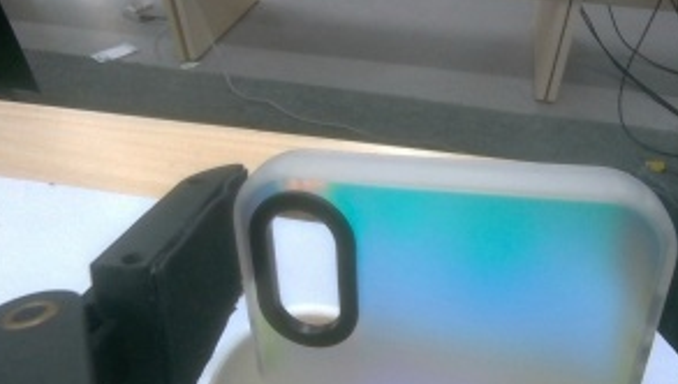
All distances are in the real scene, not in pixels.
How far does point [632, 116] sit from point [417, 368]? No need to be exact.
1655 millimetres.
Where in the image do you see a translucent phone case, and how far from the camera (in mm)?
[475, 274], 72 millimetres
